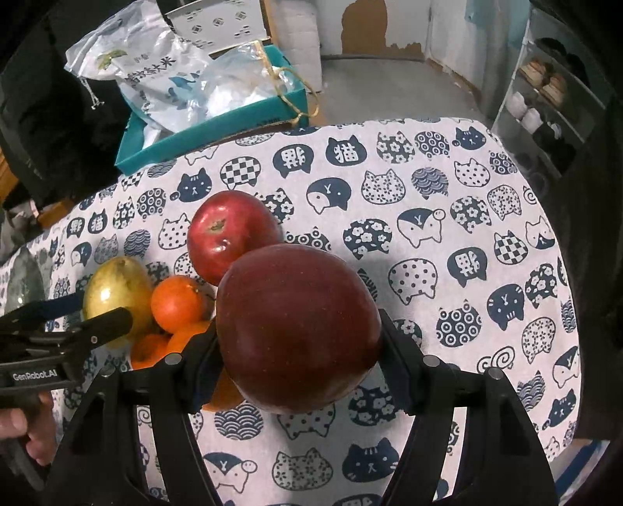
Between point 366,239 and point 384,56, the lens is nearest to point 366,239.
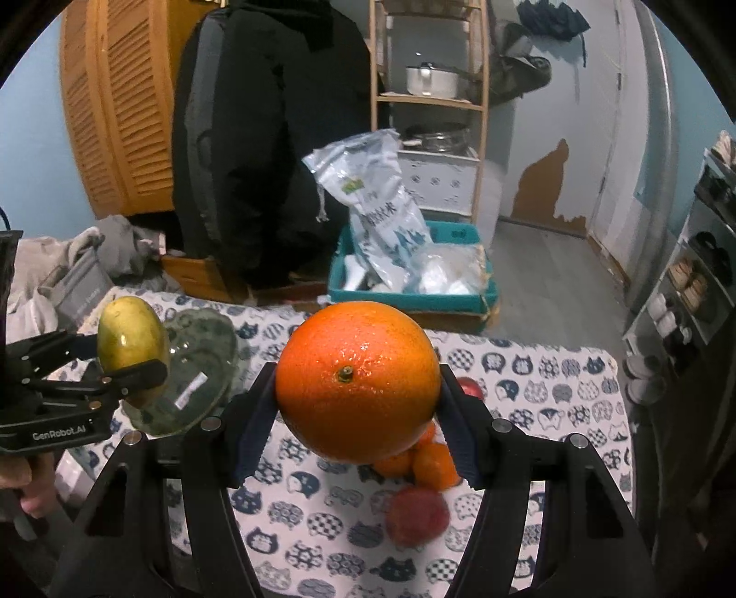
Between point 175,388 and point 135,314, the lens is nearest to point 135,314.
